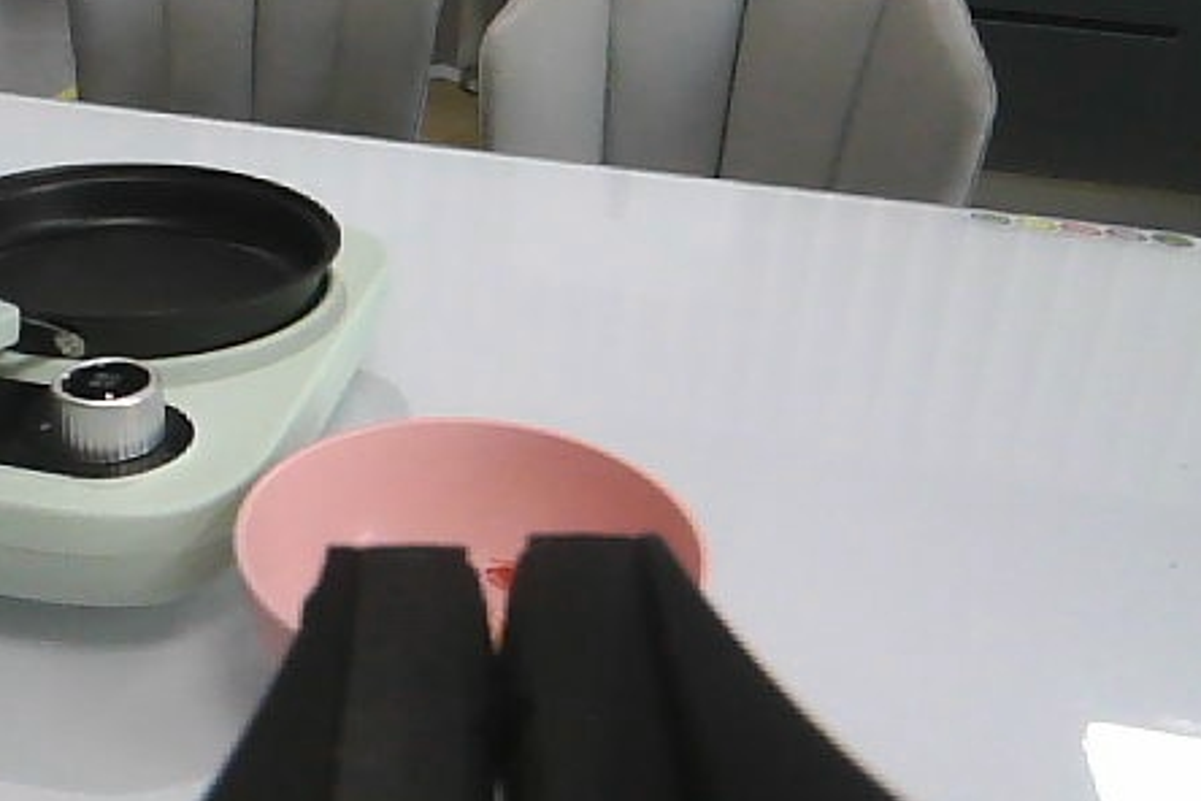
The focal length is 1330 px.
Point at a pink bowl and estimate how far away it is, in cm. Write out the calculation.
Pixel: (482, 485)
Edge pixels: (235, 543), (682, 504)
Size in the image = sqrt((682 - 235)**2 + (543 - 504)**2) = 449 px
True size ~ 13.0 cm
Distance = focal length * true size / size in the image = 1330 * 13.0 / 449 = 38.5 cm
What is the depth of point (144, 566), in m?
0.38
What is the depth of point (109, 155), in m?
0.85
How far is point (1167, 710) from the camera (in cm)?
41.4
